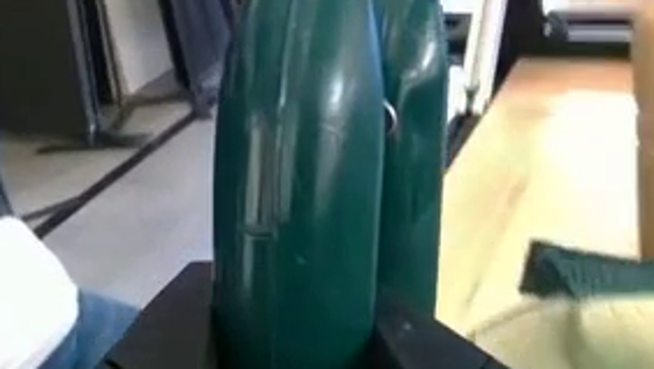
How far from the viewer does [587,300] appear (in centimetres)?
36.1

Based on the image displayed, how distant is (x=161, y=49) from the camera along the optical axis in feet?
10.232

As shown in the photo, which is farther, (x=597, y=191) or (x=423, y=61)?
(x=597, y=191)

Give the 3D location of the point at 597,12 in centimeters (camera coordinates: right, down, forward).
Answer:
(22.6, -14.7, 67.5)

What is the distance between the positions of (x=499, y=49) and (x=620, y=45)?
90 millimetres

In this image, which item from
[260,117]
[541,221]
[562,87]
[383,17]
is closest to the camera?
[260,117]

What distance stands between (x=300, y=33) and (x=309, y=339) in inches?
1.31

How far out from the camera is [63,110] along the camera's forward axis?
9.374ft

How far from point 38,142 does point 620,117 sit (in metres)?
2.759

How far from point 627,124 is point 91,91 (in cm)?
261.5

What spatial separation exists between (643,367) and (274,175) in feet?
0.964

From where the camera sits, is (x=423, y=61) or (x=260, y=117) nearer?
(x=260, y=117)

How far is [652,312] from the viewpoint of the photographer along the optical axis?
34.9cm

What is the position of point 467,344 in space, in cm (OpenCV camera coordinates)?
(1.4, 1.6, 8.1)

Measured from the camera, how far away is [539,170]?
49.7 centimetres

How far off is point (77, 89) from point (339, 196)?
9.569 feet

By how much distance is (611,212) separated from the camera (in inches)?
17.58

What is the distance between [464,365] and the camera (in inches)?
2.99

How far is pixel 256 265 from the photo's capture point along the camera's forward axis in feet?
0.266

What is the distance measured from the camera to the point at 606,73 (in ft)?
2.013

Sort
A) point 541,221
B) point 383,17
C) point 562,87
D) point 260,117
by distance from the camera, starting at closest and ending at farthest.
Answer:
point 260,117 → point 383,17 → point 541,221 → point 562,87

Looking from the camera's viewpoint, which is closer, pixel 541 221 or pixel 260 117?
pixel 260 117

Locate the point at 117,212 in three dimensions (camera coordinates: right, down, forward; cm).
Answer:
(-67.2, 8.9, 232.8)
